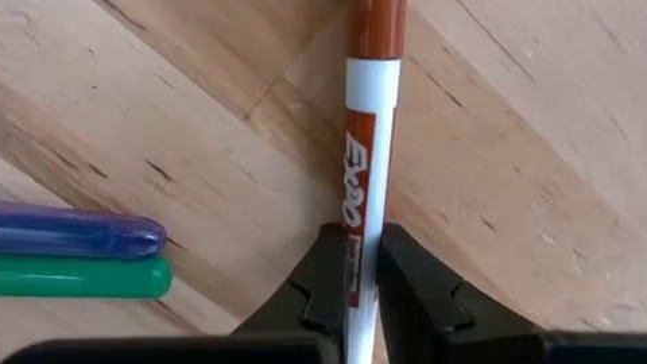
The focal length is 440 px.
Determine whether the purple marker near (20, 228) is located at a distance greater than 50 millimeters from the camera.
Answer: yes
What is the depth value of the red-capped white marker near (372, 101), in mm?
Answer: approx. 86 millimeters
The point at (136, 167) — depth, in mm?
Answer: approx. 97 millimeters
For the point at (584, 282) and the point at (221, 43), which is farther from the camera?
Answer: the point at (584, 282)
